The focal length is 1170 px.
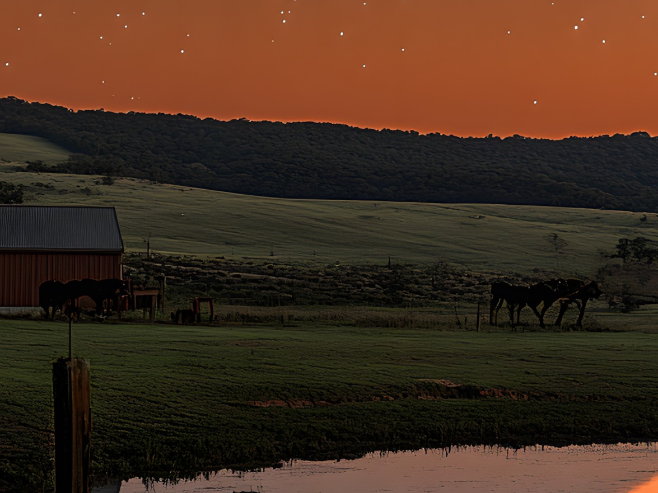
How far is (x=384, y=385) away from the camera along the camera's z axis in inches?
1357

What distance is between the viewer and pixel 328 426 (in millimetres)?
29886

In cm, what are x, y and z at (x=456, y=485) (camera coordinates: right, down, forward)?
(263, 495, 2409)

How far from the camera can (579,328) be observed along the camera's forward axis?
183 ft

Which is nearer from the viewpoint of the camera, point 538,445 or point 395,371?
point 538,445

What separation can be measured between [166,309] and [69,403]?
65913 mm

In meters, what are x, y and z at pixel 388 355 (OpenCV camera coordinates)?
(2.09, 3.81, 40.76)

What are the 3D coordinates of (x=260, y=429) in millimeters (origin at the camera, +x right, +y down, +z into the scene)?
(-1641, 4483, 29095)

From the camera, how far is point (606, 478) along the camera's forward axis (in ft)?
80.6

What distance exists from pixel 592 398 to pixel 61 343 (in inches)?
700

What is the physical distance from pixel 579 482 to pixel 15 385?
557 inches

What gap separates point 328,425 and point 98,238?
4035 cm

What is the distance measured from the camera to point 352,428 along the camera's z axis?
1180 inches

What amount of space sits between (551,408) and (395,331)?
770 inches

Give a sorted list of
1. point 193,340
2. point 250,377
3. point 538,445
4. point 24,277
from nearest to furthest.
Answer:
point 538,445 < point 250,377 < point 193,340 < point 24,277

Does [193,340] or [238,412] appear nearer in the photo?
[238,412]

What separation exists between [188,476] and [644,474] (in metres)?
9.85

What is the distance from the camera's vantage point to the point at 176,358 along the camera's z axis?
37522 millimetres

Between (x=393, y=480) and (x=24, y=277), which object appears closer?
(x=393, y=480)

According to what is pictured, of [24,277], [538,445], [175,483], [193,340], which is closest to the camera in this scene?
[175,483]

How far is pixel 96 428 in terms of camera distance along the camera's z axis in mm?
27157

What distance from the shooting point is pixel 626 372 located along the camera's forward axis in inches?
1485

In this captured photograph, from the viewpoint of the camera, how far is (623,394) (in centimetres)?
3397
